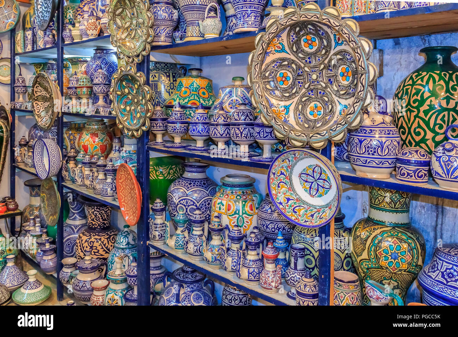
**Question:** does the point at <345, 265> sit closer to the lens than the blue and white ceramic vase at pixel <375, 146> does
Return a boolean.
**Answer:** False

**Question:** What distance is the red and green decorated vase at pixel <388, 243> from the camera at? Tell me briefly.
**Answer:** Its depth is about 6.4 ft.

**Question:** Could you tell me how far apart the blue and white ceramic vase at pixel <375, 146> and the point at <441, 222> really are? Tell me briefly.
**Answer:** Best guess: 1.4 ft.

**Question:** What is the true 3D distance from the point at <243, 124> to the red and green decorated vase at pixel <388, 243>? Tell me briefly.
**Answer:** Just about 2.4 ft.

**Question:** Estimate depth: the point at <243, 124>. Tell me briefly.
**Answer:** The point at <243, 124> sits about 7.5 ft away.

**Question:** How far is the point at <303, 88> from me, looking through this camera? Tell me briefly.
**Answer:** Roughly 6.9 ft.

